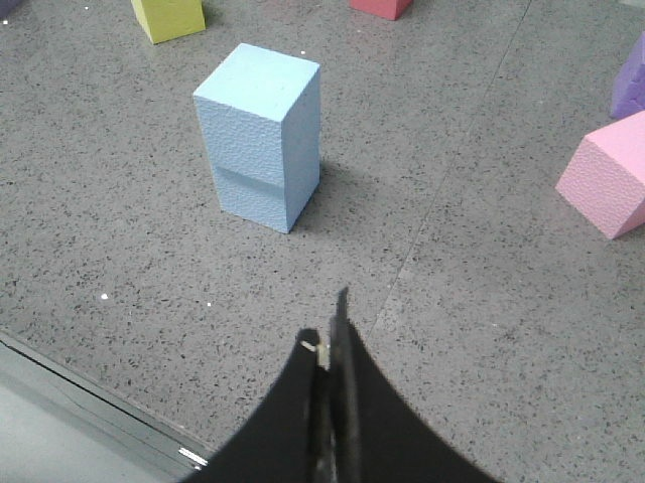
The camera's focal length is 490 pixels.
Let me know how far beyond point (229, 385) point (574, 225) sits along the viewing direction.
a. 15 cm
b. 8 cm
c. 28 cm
b.
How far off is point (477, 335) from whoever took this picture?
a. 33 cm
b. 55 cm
a.
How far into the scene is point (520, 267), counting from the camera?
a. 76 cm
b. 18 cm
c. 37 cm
c.
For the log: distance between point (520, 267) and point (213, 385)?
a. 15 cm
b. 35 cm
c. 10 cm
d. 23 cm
d.
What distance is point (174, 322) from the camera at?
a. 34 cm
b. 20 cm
a.
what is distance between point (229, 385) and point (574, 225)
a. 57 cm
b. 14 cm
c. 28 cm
c.
